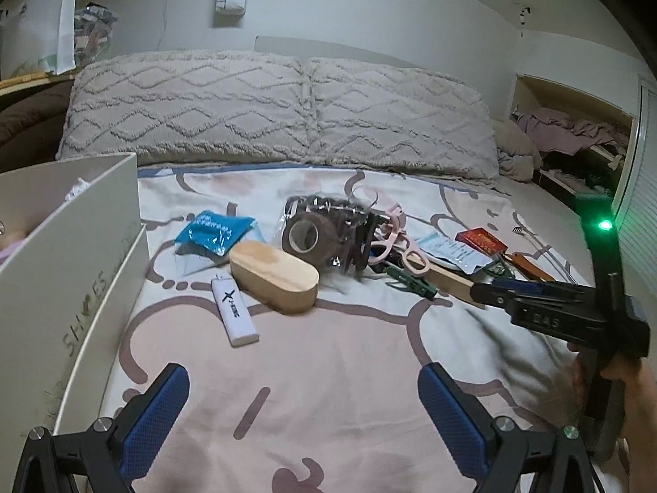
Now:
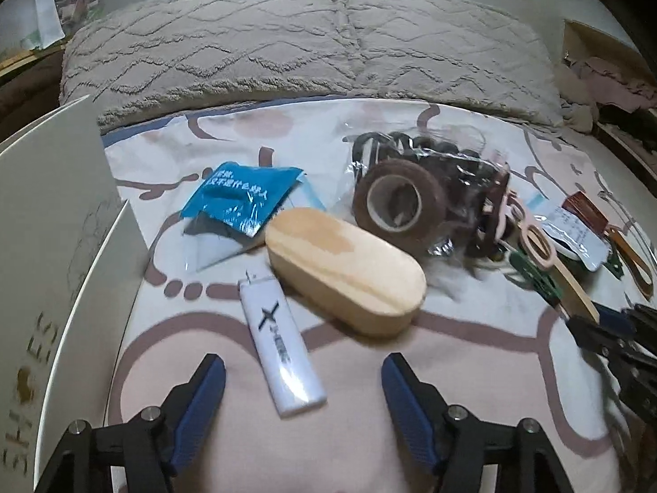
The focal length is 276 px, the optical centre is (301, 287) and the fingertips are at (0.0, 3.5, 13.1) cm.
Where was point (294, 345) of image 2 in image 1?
[242, 310]
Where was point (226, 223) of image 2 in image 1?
[205, 247]
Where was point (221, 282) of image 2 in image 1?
[200, 281]
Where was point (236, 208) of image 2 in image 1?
[212, 239]
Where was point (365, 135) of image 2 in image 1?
[292, 198]
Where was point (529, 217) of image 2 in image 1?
[413, 246]
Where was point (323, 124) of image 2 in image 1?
[274, 188]
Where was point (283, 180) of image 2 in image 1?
[242, 225]
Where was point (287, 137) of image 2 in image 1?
[247, 196]
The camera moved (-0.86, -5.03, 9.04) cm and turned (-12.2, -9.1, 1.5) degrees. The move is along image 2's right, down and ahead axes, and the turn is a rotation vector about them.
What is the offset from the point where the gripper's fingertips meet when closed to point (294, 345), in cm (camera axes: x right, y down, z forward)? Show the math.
Match in image 1: (242, 310)
Lens distortion: small
Without the rotation = (242, 310) rotated by (12.2, 9.1, -1.5) degrees = (287, 252)
Disparity in y = 252 - 345 = -93 px
Pixels from centre = 252 - 287 = -35 px
Depth = (focal length · move down - pixels from centre · move ahead) / disparity = (276 · (-5.03) - (-35) · 9.04) / (-93) = (-1388.28 - (-316.4)) / (-93) = -1071.88 / (-93) = 11.5 cm
Right of the camera = (x - centre x) · depth / focal length = (294 - 301) · 11.5 / 276 = -0.3 cm
Down from the camera = (y - centre y) · depth / focal length = (345 - 287) · 11.5 / 276 = 2.4 cm
From the fingertips = (right, down, depth) - fingertips = (-0.3, 2.4, 11.5) - (0.0, 3.5, 13.1) = (-0.3, -1.1, -1.6) cm
Between the fingers? maybe
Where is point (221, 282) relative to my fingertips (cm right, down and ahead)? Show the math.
Match in image 1: (200, 281)
Lens distortion: small
Without the rotation = (200, 281) rotated by (12.2, 9.1, -1.5) degrees = (245, 225)
Disparity in y = 225 - 282 = -57 px
Pixels from centre = 225 - 287 = -62 px
Depth = (focal length · move down - pixels from centre · move ahead) / disparity = (276 · (-5.03) - (-62) · 9.04) / (-57) = (-1388.28 - (-560.48)) / (-57) = -827.8 / (-57) = 14.5 cm
Right of the camera ≈ -4.4 cm
Down from the camera ≈ -0.2 cm
From the fingertips = (right, down, depth) - fingertips = (-4.4, -0.2, 14.5) - (0.0, 3.5, 13.1) = (-4.4, -3.7, 1.4) cm
Between the fingers? no
